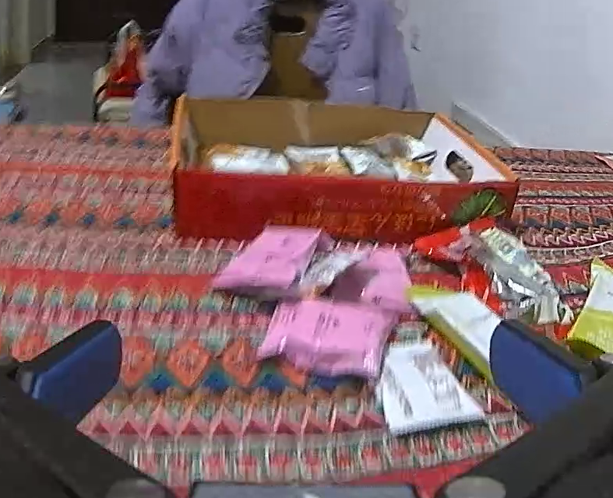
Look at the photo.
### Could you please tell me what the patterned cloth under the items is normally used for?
It is normally used to cover and decorate a table or similar surface.

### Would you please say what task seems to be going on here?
Sorting or packing small wrapped packets

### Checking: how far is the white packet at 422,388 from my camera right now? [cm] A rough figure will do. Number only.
36

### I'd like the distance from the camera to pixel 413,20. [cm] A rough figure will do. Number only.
203

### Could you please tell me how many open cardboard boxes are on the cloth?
There is one open cardboard box on the cloth.

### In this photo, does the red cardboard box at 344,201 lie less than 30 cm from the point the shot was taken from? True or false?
False.

